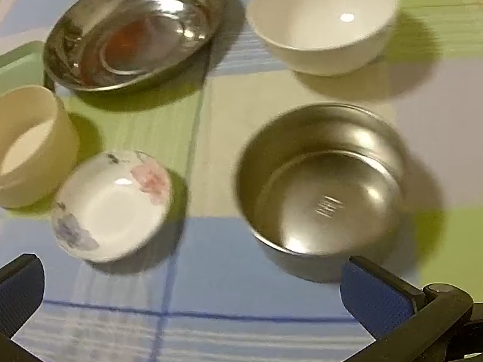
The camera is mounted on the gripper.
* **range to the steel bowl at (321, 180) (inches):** 12.8
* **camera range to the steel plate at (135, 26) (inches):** 20.4
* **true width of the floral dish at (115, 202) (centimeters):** 10.3
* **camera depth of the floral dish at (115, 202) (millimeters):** 381
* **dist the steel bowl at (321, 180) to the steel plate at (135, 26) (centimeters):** 29.9
